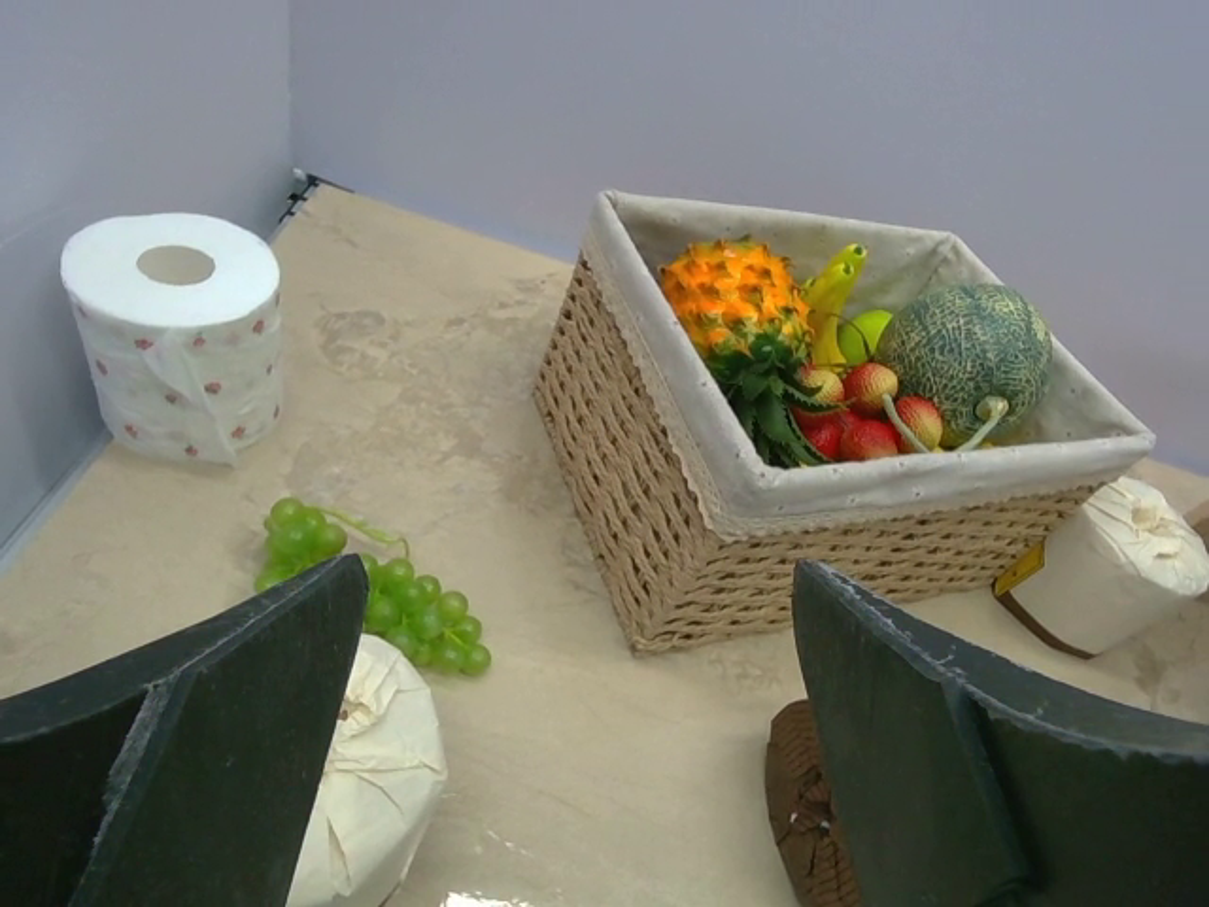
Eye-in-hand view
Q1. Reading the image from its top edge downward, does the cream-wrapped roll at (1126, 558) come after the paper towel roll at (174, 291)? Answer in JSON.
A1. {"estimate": "yes"}

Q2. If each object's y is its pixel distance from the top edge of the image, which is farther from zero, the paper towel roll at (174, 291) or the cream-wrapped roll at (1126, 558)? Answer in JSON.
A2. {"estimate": "the cream-wrapped roll"}

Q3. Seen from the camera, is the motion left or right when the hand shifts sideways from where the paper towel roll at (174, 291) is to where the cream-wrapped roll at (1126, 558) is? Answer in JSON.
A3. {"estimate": "right"}

